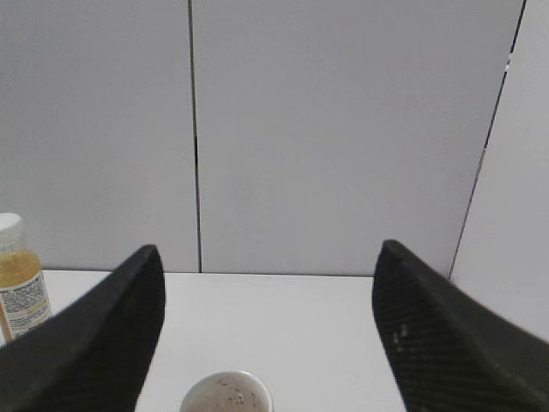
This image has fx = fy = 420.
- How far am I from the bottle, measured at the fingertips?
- About 0.435 metres straight-line.
